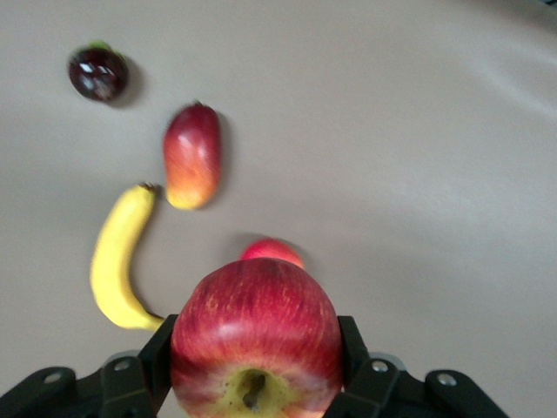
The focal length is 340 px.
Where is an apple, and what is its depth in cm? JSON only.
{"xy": [256, 343], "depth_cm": 11.6}
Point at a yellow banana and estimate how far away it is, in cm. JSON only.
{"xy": [117, 300], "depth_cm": 41.2}
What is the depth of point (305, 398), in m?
0.122
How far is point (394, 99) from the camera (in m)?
0.414
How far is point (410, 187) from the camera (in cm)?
42.9
